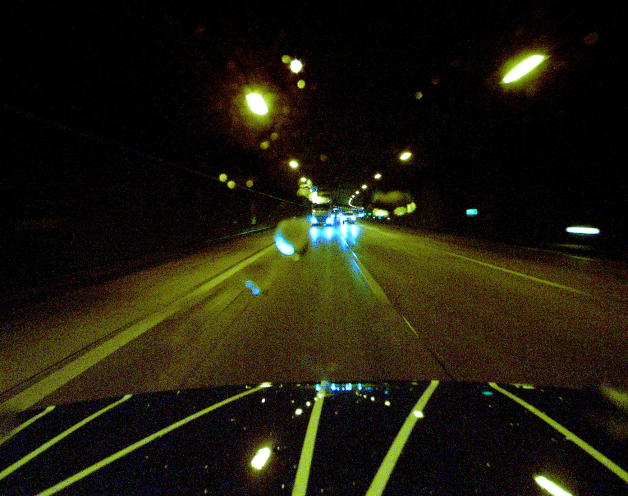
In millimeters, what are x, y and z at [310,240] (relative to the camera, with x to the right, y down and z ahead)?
(-236, -477, 20089)

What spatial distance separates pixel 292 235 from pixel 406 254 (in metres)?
12.6

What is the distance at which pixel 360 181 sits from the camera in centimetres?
3481

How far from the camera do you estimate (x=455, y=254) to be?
12.9 metres

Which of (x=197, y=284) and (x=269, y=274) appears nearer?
(x=197, y=284)

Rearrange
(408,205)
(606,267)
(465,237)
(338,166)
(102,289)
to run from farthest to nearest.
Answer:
(408,205), (338,166), (465,237), (606,267), (102,289)

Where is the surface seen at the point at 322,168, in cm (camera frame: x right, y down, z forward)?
(77, -706, 2826)

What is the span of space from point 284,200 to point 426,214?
2144 centimetres

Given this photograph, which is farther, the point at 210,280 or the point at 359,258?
the point at 359,258

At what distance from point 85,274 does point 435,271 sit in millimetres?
9430

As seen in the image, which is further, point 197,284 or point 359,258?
point 359,258

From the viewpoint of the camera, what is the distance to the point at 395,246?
645 inches

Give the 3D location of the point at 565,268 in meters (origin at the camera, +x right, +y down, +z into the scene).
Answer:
(7.32, 0.58, 9.35)

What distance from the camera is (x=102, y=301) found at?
22.8 feet

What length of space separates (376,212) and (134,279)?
2462 inches

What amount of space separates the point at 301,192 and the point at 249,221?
79.0 ft

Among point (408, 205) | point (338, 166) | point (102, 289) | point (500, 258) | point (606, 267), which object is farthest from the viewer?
point (408, 205)

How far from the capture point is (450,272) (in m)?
9.15

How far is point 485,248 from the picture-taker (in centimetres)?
1461

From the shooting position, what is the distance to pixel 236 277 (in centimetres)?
899

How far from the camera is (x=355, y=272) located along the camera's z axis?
9445mm

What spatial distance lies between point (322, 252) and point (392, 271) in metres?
5.39

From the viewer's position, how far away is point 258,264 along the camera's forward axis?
36.4 feet
